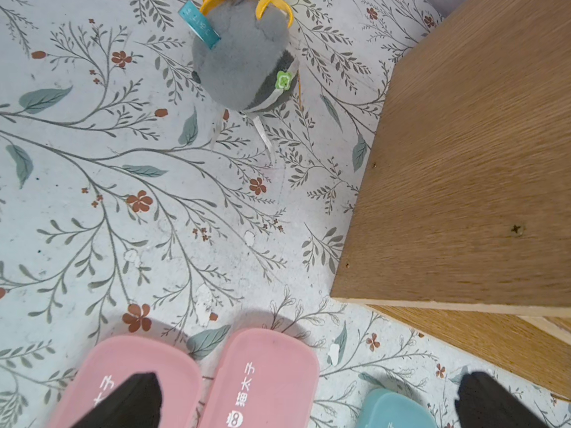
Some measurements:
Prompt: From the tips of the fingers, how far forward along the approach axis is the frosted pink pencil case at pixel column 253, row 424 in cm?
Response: About 7.4 centimetres.

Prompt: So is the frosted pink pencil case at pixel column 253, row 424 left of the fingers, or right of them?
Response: Left.

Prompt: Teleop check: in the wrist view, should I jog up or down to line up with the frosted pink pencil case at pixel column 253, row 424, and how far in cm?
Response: Down by 13.7 centimetres.

